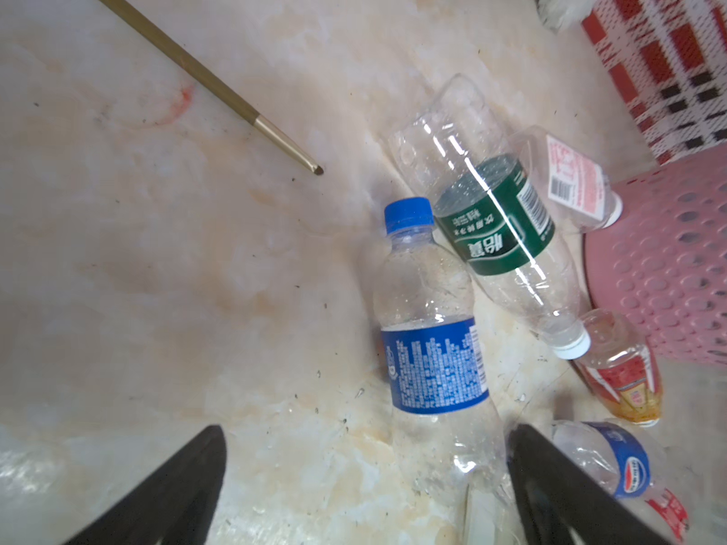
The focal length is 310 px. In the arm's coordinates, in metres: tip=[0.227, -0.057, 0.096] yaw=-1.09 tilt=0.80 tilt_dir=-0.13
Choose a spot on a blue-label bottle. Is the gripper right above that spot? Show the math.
Blue-label bottle: pixel (435, 368)
Going straight down, the gripper lands at: (285, 389)
Offset right in the picture ≈ 0.062 m
Offset up in the picture ≈ 0.013 m
Picture right, in the arm's axes = (cos(yaw), sin(yaw)) = (cos(-1.09), sin(-1.09)) = (0.462, -0.887)
Picture up, in the arm's axes = (-sin(yaw), cos(yaw)) = (0.887, 0.462)
Move = offset right × picture right + offset up × picture up = 0.062 × (0.462, -0.887) + 0.013 × (0.887, 0.462) = (0.040, -0.049) m
Goal = tip + move = (0.227, -0.057) + (0.040, -0.049) = (0.267, -0.106) m
Length of the move = √(0.040² + (-0.049)²) = 0.063 m
Lined up (within 0.02 m)? 0.063 ≥ 0.02, so no
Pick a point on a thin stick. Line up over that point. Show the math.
Thin stick: pixel (208, 85)
Going straight down, the gripper lands at: (285, 389)
Offset right in the picture ≈ -0.050 m
Offset up in the picture ≈ 0.150 m
Picture right, in the arm's axes = (cos(yaw), sin(yaw)) = (cos(-1.09), sin(-1.09)) = (0.462, -0.887)
Picture up, in the arm's axes = (-sin(yaw), cos(yaw)) = (0.887, 0.462)
Move = offset right × picture right + offset up × picture up = -0.050 × (0.462, -0.887) + 0.150 × (0.887, 0.462) = (0.110, 0.114) m
Goal = tip + move = (0.227, -0.057) + (0.110, 0.114) = (0.337, 0.057) m
Length of the move = √(0.110² + 0.114²) = 0.158 m
Lined up before moving (within 0.02 m)? 0.158 ≥ 0.02, so no
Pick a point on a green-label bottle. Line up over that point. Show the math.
Green-label bottle: pixel (491, 226)
Going straight down, the gripper lands at: (285, 389)
Offset right in the picture ≈ 0.115 m
Offset up in the picture ≈ 0.092 m
Picture right, in the arm's axes = (cos(yaw), sin(yaw)) = (cos(-1.09), sin(-1.09)) = (0.462, -0.887)
Picture up, in the arm's axes = (-sin(yaw), cos(yaw)) = (0.887, 0.462)
Move = offset right × picture right + offset up × picture up = 0.115 × (0.462, -0.887) + 0.092 × (0.887, 0.462) = (0.135, -0.060) m
Goal = tip + move = (0.227, -0.057) + (0.135, -0.060) = (0.362, -0.117) m
Length of the move = √(0.135² + (-0.060)²) = 0.148 m
Lined up before moving (within 0.02 m)? 0.148 ≥ 0.02, so no
